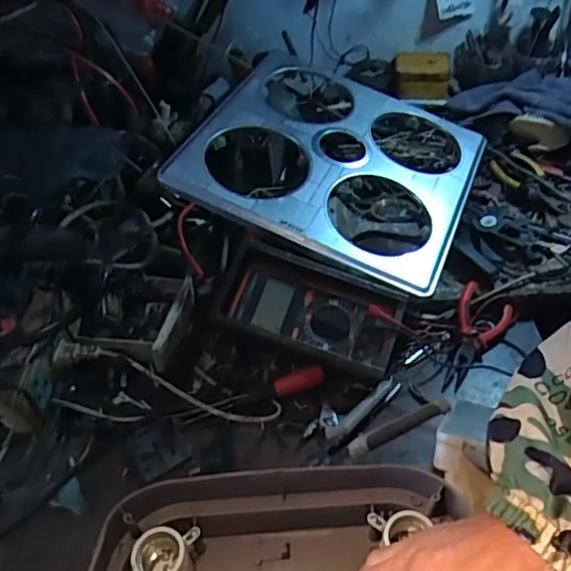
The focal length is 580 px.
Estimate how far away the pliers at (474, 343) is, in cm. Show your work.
Edge pixels: (508, 300), (454, 390)
Actual size parallel to the image plane ≈ 12.5 cm
Size in the image = √((508 − 454)² + (390 − 300)²) = 105 px
Depth = focal length × actual size / size in the image = 580 × 12.5 / 105 = 69.0 cm
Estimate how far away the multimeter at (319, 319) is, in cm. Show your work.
Edge pixels: (225, 278), (395, 340)
Actual size parallel to the image plane ≈ 20.6 cm
Size in the image = √((395 − 225)² + (340 − 278)²) = 181 px
Depth = focal length × actual size / size in the image = 580 × 20.6 / 181 = 66.0 cm
